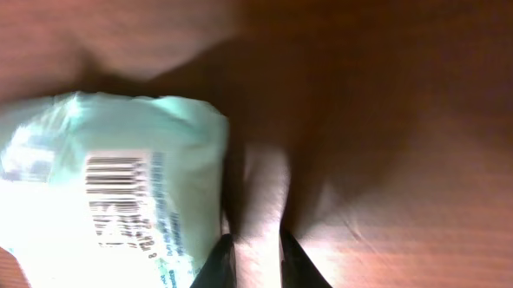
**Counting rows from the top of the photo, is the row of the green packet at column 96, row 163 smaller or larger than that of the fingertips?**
smaller

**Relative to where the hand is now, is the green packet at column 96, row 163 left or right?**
left

